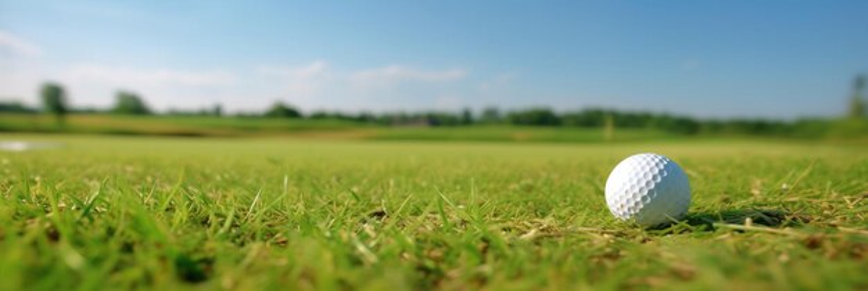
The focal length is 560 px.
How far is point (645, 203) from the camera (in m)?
0.28
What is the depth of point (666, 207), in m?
0.28
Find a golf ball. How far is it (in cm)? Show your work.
Location: (648, 190)
Edge pixels: (606, 187), (689, 193)
Span in the image = √((689 − 606)² + (193 − 187)²) = 83 px
Physical span ≈ 4.3 cm
Depth = focal length × physical span ÷ span in the image = 560 × 4.3 ÷ 83 = 29.0 cm
